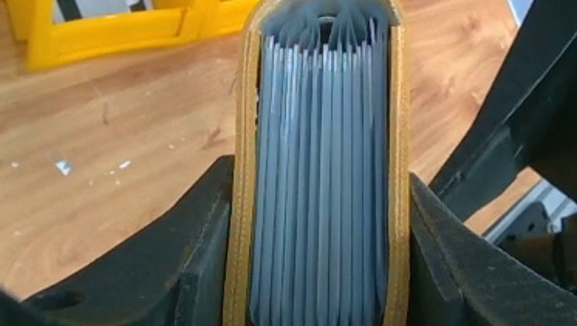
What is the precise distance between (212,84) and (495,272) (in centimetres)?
43.4

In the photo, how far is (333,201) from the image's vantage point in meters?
0.115

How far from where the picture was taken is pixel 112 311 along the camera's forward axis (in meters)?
0.073

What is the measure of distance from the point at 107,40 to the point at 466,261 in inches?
14.32

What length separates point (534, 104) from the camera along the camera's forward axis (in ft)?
0.603

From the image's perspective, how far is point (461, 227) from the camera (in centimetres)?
10.3

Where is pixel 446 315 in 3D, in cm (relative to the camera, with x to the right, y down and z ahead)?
(1.9, 1.9, 8.3)

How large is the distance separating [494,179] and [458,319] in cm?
13.2

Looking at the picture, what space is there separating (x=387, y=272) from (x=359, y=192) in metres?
0.014

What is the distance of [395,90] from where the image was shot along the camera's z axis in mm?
116

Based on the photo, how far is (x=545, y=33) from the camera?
18.0 centimetres

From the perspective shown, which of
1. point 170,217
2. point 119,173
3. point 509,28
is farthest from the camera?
point 509,28

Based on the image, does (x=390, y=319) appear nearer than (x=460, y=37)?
Yes

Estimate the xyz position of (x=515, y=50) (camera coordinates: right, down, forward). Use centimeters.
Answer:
(6.4, -3.2, 18.3)

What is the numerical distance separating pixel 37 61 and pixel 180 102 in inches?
4.63

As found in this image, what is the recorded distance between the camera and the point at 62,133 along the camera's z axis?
42.7 cm

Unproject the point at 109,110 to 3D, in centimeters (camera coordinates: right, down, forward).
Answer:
(-11.8, -3.6, 44.9)

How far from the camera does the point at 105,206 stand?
1.435 feet

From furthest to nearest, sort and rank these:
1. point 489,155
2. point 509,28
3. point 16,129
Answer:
point 509,28 > point 16,129 > point 489,155

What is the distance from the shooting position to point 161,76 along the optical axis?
1.571ft

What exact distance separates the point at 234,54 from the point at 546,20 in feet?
1.200

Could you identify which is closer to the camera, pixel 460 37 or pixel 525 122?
pixel 525 122

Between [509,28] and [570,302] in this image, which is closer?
[570,302]
